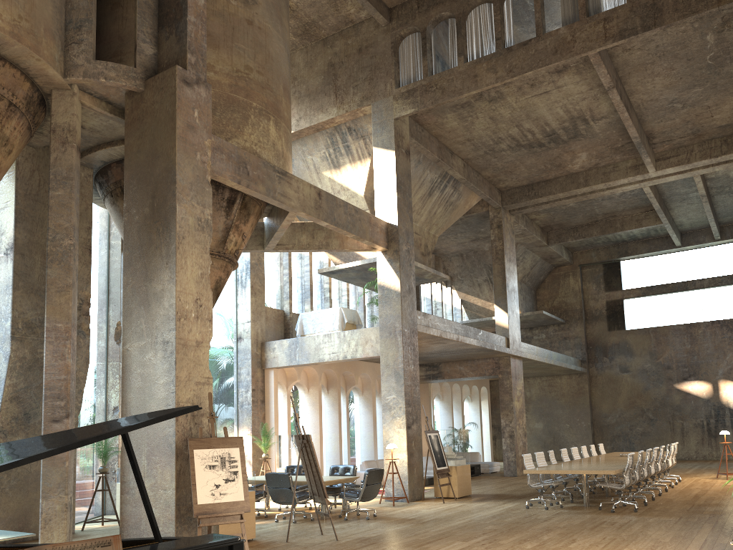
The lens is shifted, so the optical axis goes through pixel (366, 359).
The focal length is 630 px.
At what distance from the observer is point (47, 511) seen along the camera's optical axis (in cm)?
797

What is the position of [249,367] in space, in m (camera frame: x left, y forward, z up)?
(3.08, 16.56, -0.20)

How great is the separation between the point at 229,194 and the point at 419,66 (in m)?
6.40

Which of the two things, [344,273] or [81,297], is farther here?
[344,273]

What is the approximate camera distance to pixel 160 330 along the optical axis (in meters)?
8.12

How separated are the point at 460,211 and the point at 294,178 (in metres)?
9.97

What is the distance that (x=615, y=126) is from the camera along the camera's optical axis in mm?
16627

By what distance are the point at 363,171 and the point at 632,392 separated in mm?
16890

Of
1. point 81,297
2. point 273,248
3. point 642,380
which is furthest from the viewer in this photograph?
point 642,380

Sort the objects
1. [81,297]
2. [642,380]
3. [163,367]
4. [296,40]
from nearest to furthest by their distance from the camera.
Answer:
[163,367] < [81,297] < [296,40] < [642,380]

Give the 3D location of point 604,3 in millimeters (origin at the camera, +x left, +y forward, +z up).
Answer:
(-4753, 12562, 7123)

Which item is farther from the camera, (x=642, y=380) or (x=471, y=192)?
(x=642, y=380)

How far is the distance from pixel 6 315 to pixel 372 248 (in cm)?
759

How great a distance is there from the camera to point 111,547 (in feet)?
4.14

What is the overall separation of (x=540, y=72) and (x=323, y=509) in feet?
34.6

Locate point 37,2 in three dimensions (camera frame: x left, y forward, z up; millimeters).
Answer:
(4135, 7909, 4494)

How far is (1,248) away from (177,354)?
14.5 feet

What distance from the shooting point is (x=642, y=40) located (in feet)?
42.4

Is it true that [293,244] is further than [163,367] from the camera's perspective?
Yes

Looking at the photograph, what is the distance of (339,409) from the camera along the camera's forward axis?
19.1m

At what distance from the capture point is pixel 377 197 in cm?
1475

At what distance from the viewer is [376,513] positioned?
11.9 metres

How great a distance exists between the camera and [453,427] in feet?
84.4
